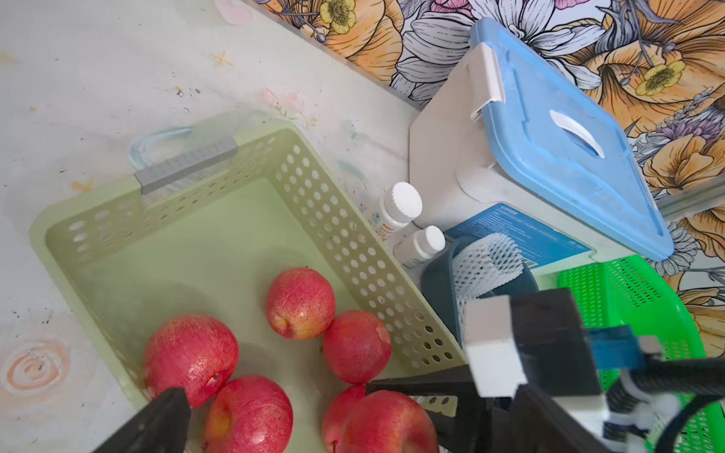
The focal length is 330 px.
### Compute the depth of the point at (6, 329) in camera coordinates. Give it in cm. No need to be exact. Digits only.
22

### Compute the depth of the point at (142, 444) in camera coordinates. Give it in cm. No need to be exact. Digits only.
8

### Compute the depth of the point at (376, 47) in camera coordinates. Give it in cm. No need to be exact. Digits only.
56

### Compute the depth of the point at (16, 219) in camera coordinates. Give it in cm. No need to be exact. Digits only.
25

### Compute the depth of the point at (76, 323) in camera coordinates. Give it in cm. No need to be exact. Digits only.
24

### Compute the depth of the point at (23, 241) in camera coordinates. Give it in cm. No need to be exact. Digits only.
24

